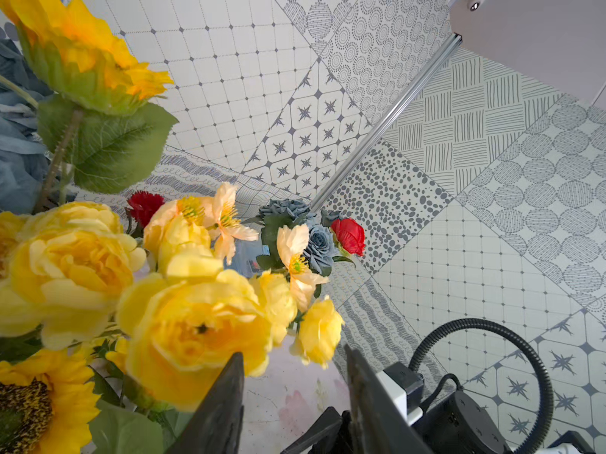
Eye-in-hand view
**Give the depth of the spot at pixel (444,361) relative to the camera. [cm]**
73.5 centimeters

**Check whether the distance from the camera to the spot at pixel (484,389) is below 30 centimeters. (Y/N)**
N

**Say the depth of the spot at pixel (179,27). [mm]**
411 millimeters

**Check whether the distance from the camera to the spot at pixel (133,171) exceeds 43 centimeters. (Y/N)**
N

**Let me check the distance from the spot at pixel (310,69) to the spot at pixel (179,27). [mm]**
298 millimeters

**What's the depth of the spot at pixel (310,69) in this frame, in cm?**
60.5 centimeters

